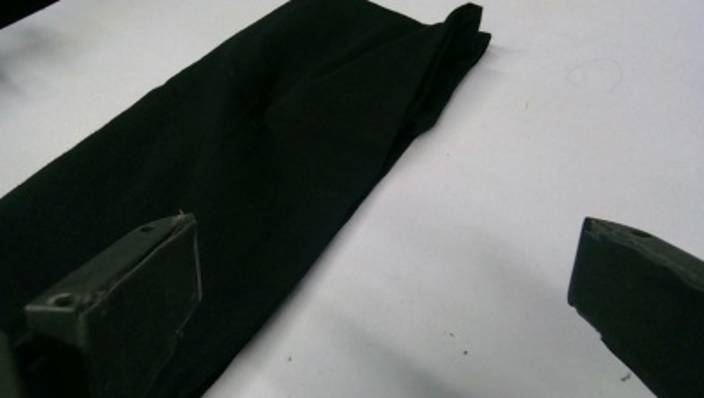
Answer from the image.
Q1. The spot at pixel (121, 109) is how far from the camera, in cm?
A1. Around 30.6 cm.

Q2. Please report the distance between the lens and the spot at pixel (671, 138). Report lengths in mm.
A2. It's roughly 194 mm from the lens.

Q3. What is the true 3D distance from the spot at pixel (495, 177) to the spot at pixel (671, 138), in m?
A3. Best guess: 0.090 m.

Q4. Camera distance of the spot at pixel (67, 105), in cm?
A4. Roughly 32.7 cm.

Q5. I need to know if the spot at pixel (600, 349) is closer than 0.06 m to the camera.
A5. No.

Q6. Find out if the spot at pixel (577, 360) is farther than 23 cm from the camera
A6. No.

